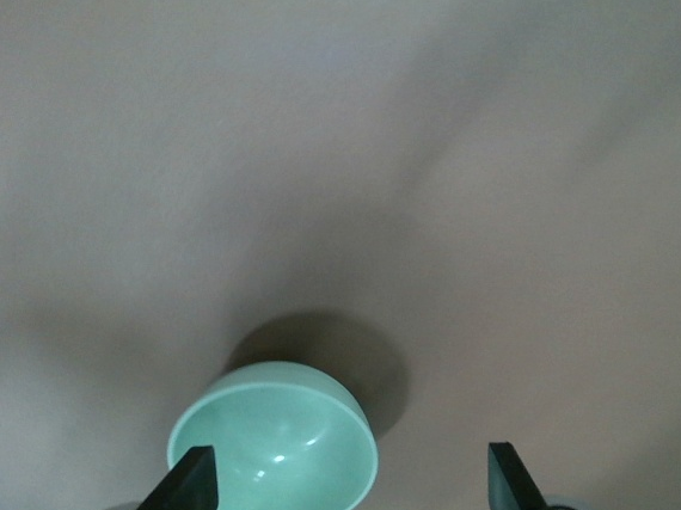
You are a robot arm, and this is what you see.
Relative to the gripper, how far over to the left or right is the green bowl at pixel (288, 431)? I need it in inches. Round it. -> Left: 2 inches.
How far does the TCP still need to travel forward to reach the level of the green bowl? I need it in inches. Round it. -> 6 inches.
